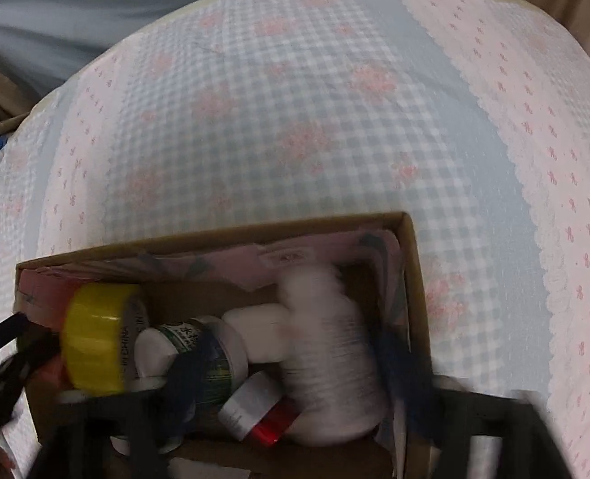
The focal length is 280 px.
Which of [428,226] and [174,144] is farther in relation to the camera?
[174,144]

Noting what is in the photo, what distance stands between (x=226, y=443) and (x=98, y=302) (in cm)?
14.9

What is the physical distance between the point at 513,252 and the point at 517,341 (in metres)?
0.08

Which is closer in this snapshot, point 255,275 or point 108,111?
point 255,275

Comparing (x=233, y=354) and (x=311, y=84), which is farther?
(x=311, y=84)

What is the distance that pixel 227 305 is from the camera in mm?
210

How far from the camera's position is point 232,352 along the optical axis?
0.16m

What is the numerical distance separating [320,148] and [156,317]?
0.21 meters

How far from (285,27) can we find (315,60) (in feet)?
0.29

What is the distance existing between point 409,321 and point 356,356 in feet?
0.17

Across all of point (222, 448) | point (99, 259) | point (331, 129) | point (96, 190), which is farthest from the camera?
point (96, 190)

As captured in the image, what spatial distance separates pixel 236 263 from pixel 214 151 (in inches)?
5.74

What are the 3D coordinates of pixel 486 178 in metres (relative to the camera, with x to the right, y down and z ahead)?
(0.175, -0.059, 0.206)

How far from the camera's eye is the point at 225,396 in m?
0.15

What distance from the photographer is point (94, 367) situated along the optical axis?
13.0 centimetres

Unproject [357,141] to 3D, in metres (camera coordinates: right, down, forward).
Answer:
(0.055, -0.088, 0.232)

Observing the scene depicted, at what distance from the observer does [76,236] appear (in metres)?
0.26

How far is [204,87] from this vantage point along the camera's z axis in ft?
0.90

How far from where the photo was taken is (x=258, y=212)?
0.763 feet

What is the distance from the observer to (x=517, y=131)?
0.681ft

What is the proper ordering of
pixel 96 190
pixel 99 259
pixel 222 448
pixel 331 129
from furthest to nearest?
1. pixel 96 190
2. pixel 331 129
3. pixel 222 448
4. pixel 99 259

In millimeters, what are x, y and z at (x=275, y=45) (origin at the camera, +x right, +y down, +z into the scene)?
(-24, -238, 275)

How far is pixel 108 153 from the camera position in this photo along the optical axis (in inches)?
11.06
